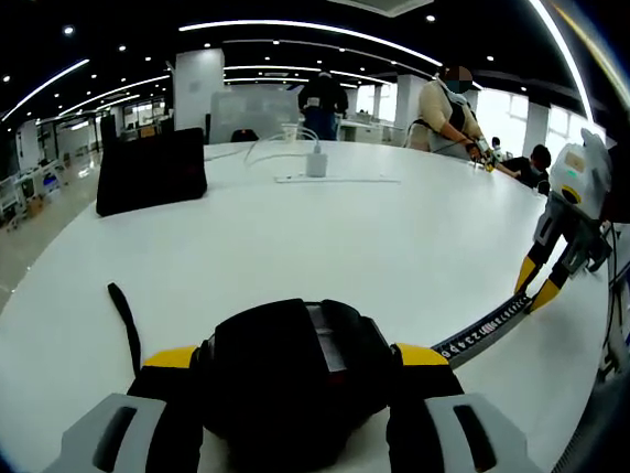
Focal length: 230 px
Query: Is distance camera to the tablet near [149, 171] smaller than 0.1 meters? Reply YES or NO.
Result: NO
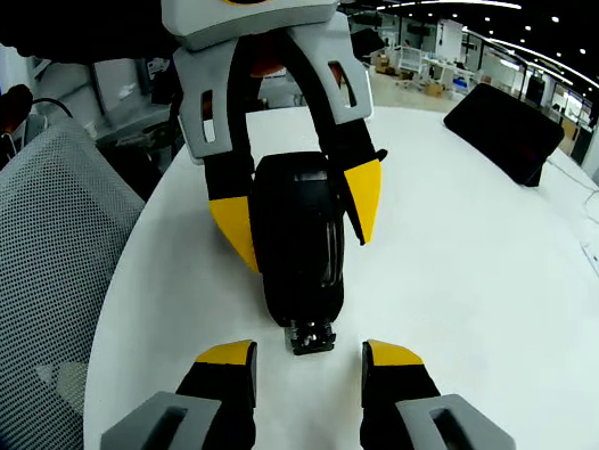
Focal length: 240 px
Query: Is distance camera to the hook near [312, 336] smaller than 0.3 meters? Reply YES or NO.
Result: YES
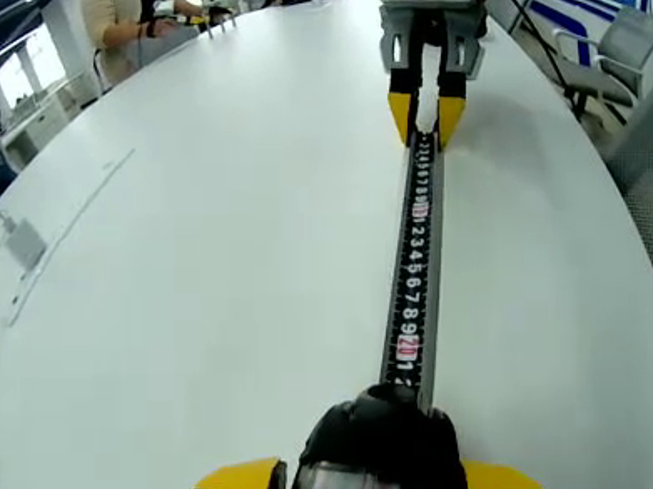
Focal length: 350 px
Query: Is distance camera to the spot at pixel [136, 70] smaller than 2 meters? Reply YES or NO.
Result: YES
